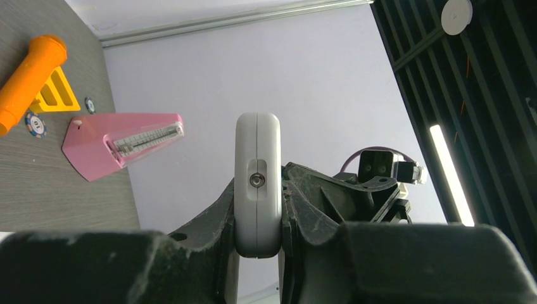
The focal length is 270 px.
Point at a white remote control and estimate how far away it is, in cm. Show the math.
Location: (258, 142)
Endpoints: (256, 257), (258, 113)
Size in the image = sqrt((258 - 256)^2 + (257 - 113)^2) = 144 px
Physical size: about 5.2 cm
Distance = focal length * physical size / size in the image = 270 * 5.2 / 144 = 9.8 cm
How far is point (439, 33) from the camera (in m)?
1.973
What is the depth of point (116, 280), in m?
0.030
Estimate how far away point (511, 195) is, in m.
1.819
